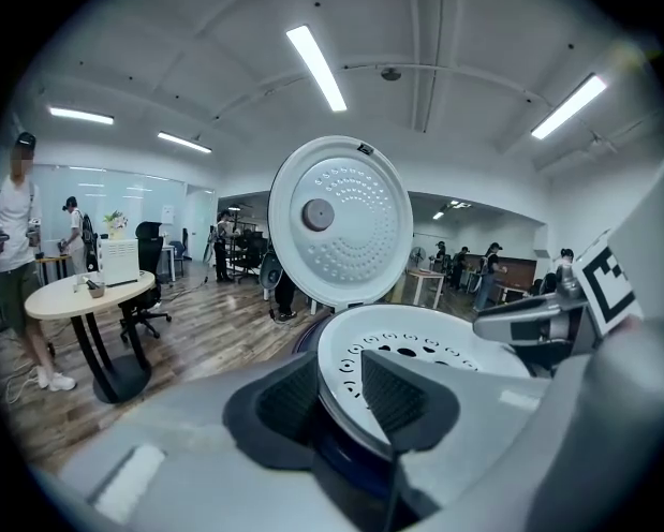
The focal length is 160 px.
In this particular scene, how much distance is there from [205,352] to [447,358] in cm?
176.7

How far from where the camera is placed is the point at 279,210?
181 millimetres

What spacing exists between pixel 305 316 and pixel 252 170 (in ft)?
12.75

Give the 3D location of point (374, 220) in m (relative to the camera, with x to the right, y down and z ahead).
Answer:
(0.073, -0.078, 0.265)

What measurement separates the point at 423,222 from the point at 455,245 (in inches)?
50.99

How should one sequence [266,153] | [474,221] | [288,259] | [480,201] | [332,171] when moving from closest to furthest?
1. [288,259]
2. [332,171]
3. [480,201]
4. [266,153]
5. [474,221]

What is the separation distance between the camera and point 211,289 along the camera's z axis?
2603 millimetres

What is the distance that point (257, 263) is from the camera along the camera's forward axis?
3.38m

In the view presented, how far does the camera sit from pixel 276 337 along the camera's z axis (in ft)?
5.26

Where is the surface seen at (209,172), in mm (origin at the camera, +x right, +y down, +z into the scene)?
(-3574, -2757, 3756)

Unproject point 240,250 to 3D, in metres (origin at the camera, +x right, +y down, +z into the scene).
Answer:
(-2.024, -0.354, 3.344)

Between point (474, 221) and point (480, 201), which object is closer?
point (480, 201)

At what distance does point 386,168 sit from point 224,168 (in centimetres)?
571.7

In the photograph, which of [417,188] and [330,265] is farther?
[417,188]

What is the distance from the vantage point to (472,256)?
423.2cm

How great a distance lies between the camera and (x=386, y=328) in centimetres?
17.5

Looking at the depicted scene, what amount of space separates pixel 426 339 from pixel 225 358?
1606mm

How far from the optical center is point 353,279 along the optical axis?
10.11 inches

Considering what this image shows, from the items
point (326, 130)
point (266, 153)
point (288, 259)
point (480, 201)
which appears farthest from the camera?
point (266, 153)

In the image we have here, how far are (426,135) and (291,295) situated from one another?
354.1cm

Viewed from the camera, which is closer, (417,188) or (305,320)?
(305,320)

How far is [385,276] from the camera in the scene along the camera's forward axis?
28.7 cm

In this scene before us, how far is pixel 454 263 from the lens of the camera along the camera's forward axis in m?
4.55
